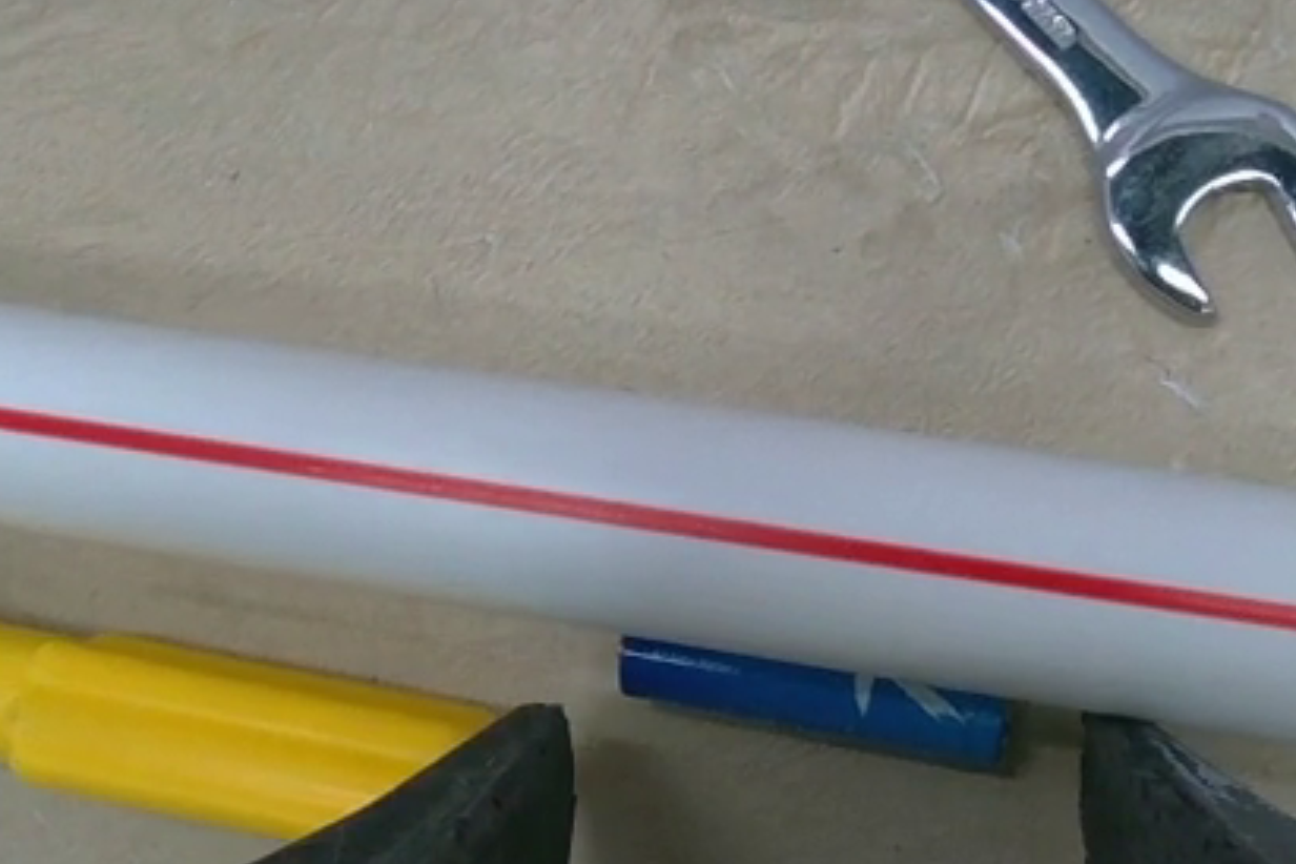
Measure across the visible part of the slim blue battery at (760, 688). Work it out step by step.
True span ~ 4.3 cm
Endpoints: (618, 660), (1008, 738)
Span in the image = sqrt((1008 - 618)**2 + (738 - 660)**2) = 398 px
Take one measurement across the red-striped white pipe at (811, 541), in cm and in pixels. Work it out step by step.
True span ~ 2.3 cm
Endpoints: (794, 657), (829, 426)
Span in the image = sqrt((829 - 794)**2 + (657 - 426)**2) = 234 px
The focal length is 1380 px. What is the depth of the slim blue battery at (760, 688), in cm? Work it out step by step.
Depth = focal length * true span / span in the image = 1380 * 4.3 / 398 = 14.9 cm
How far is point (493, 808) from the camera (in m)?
0.11
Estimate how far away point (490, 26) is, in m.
0.16
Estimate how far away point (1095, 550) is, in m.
0.13
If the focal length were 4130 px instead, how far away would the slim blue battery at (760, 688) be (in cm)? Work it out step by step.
Depth = focal length * true span / span in the image = 4130 * 4.3 / 398 = 44.6 cm
